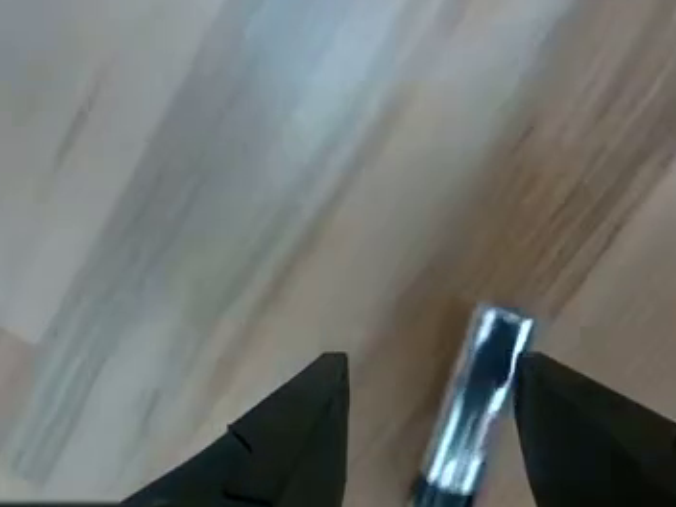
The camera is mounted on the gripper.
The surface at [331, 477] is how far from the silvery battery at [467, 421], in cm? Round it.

Approx. 4 cm

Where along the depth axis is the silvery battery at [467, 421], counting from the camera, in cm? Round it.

Approx. 12 cm

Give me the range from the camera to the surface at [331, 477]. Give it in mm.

Approx. 86 mm

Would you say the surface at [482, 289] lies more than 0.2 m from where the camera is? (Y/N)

N

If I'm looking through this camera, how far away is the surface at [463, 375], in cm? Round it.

Approx. 12 cm

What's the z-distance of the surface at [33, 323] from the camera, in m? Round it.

Approx. 0.13 m

